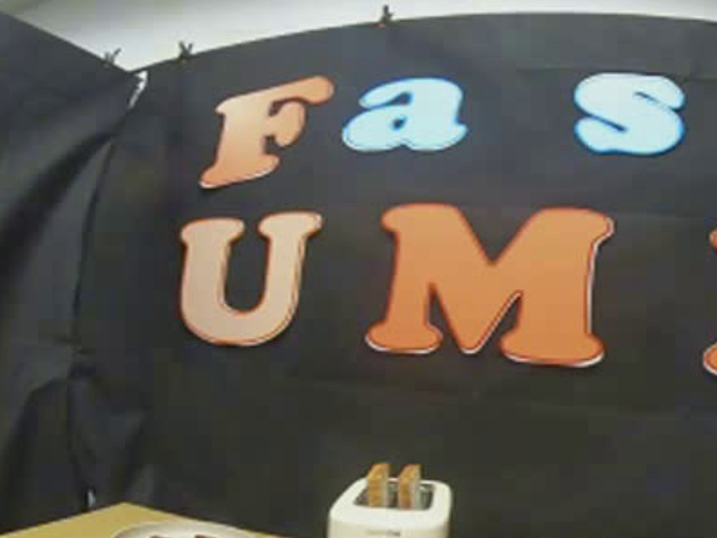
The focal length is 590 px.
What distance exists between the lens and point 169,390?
1.124 metres

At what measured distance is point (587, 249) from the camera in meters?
0.919

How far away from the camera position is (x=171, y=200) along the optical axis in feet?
4.045

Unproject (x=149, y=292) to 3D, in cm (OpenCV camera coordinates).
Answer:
(-43.6, 4.1, 118.9)

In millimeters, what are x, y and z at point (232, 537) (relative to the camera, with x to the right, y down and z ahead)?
(-200, 444, 783)

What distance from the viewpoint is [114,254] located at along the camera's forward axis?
3.885ft

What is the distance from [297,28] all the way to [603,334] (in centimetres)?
110.1

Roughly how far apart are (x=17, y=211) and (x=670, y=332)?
1230 millimetres

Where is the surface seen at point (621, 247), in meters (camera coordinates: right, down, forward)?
(0.423, -0.055, 0.901)

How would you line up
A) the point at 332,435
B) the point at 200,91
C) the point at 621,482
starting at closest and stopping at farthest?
1. the point at 621,482
2. the point at 332,435
3. the point at 200,91

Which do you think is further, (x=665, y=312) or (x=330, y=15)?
(x=330, y=15)

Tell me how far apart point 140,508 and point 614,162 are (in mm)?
1104

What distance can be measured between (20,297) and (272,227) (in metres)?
0.533

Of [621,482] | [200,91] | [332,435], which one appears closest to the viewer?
[621,482]

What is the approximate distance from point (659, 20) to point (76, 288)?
134.3cm

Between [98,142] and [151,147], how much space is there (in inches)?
5.61

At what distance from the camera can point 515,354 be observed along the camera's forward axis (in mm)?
914

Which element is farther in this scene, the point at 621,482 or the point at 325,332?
the point at 325,332

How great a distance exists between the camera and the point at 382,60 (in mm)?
1155

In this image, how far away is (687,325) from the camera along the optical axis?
83.4 cm

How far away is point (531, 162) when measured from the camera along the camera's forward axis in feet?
3.252

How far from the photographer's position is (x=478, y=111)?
1.052 metres

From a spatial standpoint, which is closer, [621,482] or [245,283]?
[621,482]
